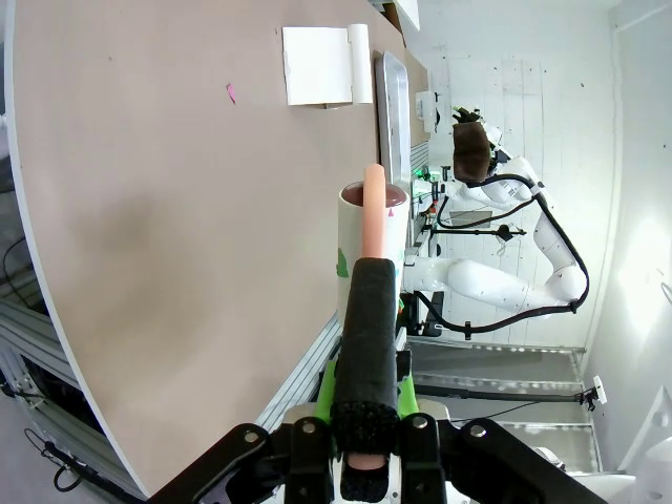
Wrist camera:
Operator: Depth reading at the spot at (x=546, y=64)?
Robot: around 3033 mm
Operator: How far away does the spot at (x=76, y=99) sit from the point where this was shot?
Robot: around 184 mm
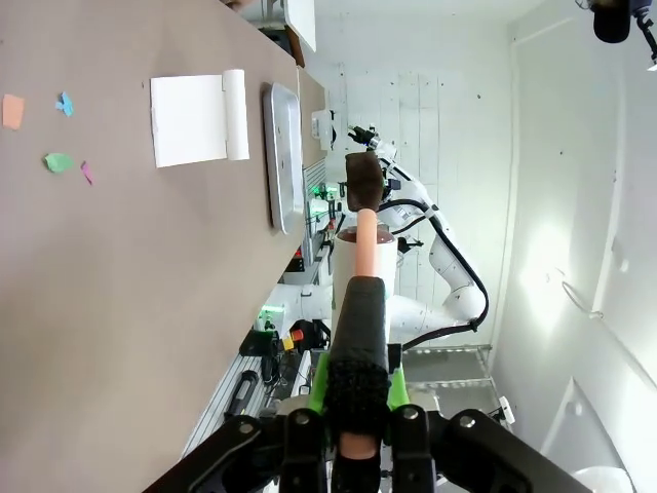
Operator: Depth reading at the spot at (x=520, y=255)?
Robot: around 3587 mm
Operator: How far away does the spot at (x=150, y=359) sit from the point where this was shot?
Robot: around 362 mm
